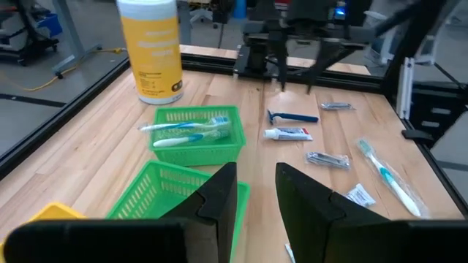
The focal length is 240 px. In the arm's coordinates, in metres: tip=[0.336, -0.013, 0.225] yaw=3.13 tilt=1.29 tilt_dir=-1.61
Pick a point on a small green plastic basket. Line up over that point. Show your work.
Small green plastic basket: at (196, 155)
Where the gripper would land: below the image
Offset right in the image ≈ -0.061 m
Offset up in the image ≈ 0.215 m
Image right, in the arm's axes = (cos(yaw), sin(yaw)) = (cos(3.13), sin(3.13)) = (-1.000, 0.012)
Image up, in the arm's axes = (-sin(yaw), cos(yaw)) = (-0.012, -1.000)
Move = offset right · image right + offset up · image up = -0.061 · (-1.000, 0.012) + 0.215 · (-0.012, -1.000) = (0.058, -0.216) m
New position = tip + move = (0.336, -0.013) + (0.058, -0.216) = (0.394, -0.229) m
Distance to move = √(0.058² + (-0.216)²) = 0.224 m
Lined up before the move (within 0.02 m)? 0.224 ≥ 0.02, so no
